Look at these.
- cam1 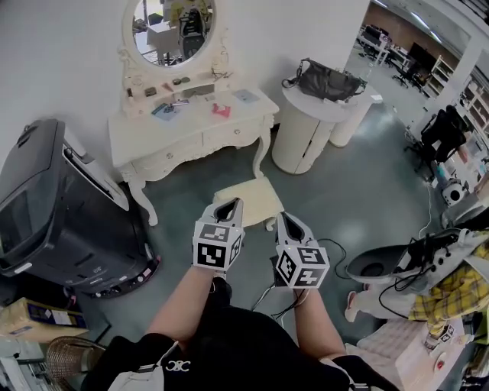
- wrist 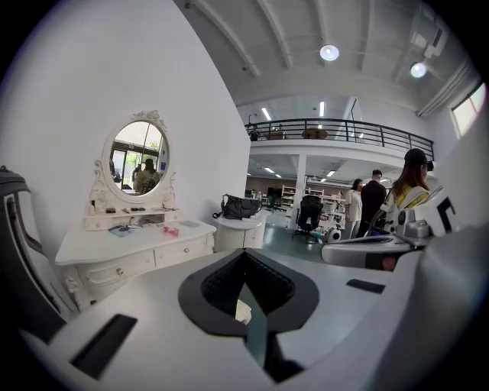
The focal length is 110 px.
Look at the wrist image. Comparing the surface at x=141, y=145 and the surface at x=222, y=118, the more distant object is the surface at x=222, y=118.
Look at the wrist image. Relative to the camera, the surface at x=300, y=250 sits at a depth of 6.9 ft.
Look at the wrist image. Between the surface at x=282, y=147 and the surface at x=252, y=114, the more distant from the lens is the surface at x=252, y=114.
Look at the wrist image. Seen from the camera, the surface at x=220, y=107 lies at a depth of 4.1 ft.
